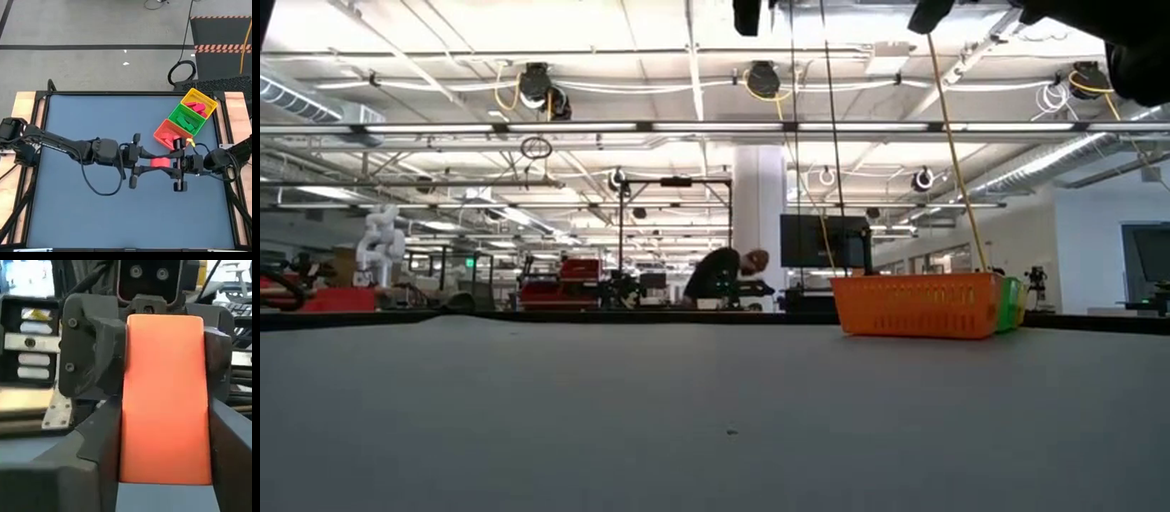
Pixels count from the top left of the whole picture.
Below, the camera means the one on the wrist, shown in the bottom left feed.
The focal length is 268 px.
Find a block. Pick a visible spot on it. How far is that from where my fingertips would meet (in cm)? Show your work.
Where the fingertips would meet: pixel (160, 412), depth ≈ 11.0 cm
Block: pixel (165, 401), depth ≈ 9.1 cm
Ahead = object depth − fingertip depth = 9.1 − 11.0 = -1.9 cm
Right of the fingertips ≈ 0.0 cm
Down from the fingertips ≈ -0.7 cm
Straight-line distance = √(ahead² + right² + down²) = √((-1.9)² + 0.0² + (-0.7)²) = 2.0 cm
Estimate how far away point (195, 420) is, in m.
0.090
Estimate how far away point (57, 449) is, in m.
0.065
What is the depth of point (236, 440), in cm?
7.2
